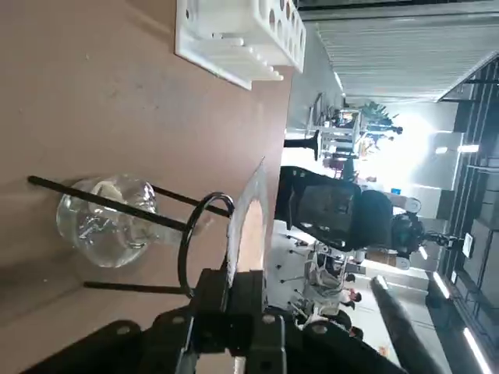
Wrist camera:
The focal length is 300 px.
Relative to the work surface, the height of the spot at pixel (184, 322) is 17.5 cm.
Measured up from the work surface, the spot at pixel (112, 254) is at 5.0 cm.
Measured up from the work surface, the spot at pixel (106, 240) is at 4.9 cm.
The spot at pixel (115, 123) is 0.0 cm above the work surface.
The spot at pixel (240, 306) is 18.8 cm above the work surface.
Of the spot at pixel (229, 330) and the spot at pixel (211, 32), the spot at pixel (211, 32) is lower.
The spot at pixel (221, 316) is 18.3 cm above the work surface.
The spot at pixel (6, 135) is 0.0 cm above the work surface.
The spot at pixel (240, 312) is 18.9 cm above the work surface.
